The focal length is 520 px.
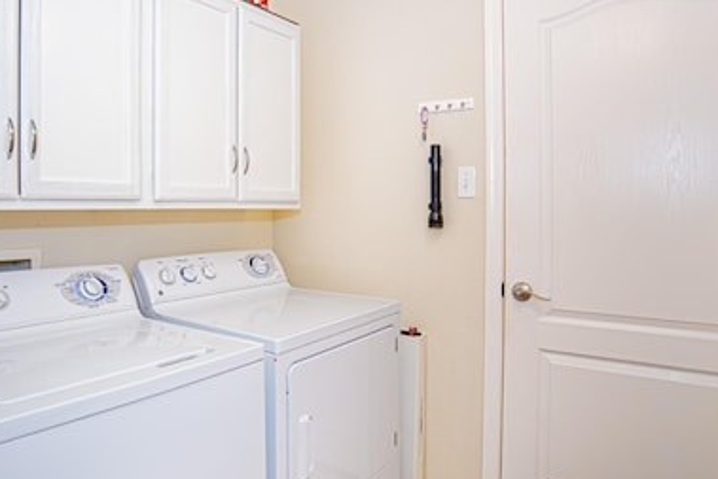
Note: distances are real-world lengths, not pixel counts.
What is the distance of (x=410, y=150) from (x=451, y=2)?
632 mm

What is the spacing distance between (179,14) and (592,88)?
1.49 m

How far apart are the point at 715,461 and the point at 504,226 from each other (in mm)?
981

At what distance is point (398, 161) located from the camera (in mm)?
2334

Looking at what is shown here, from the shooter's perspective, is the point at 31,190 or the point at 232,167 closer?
the point at 31,190

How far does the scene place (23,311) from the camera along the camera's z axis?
141 cm

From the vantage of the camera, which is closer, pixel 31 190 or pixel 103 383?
pixel 103 383

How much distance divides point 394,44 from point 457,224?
33.4 inches

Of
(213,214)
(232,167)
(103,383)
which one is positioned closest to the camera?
(103,383)

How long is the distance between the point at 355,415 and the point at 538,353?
2.52 ft

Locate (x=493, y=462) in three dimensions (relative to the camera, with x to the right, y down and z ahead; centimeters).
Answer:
(51, 87, 220)

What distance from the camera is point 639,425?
1.98 meters

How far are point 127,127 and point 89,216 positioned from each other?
0.46 m

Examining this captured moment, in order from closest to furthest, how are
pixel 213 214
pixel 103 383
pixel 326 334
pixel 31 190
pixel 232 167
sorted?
pixel 103 383 < pixel 31 190 < pixel 326 334 < pixel 232 167 < pixel 213 214

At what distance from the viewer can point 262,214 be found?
2.65 meters

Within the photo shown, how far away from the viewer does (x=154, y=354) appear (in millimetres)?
1285

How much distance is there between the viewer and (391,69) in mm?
2318

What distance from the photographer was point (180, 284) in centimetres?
188

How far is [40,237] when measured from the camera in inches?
65.5

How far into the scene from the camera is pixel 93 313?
1.57 m

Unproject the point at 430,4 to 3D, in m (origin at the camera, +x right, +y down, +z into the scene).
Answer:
(0.30, -1.01, 2.21)

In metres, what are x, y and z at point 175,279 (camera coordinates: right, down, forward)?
(-0.70, 0.15, 1.88)

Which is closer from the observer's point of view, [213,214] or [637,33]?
[637,33]
